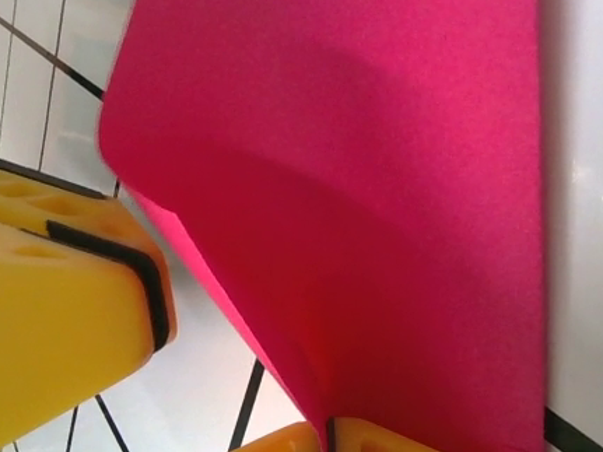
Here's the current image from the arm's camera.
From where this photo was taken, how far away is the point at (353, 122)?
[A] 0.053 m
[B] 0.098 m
B

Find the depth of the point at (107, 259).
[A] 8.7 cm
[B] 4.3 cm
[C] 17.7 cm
A

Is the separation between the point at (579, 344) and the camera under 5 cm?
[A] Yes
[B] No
B

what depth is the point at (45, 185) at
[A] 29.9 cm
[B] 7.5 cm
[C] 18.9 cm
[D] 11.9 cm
D

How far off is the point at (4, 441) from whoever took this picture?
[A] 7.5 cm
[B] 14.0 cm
A

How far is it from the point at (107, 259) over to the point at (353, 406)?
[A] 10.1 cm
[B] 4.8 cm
B

